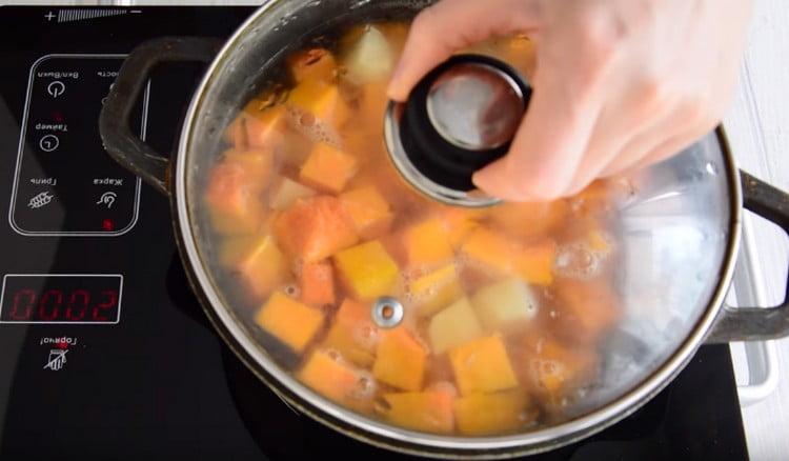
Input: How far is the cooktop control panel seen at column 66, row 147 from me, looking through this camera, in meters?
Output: Estimated at 0.557 meters.
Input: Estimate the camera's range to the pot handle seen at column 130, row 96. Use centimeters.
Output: Close to 48.3 centimeters.
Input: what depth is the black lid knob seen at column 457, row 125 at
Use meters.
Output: About 0.413 meters from the camera.
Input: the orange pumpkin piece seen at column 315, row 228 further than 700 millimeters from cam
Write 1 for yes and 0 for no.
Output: 0
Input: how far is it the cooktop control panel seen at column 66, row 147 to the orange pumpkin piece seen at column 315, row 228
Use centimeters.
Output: Best guess: 16.1 centimeters.
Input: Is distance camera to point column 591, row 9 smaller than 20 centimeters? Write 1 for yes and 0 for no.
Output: 0
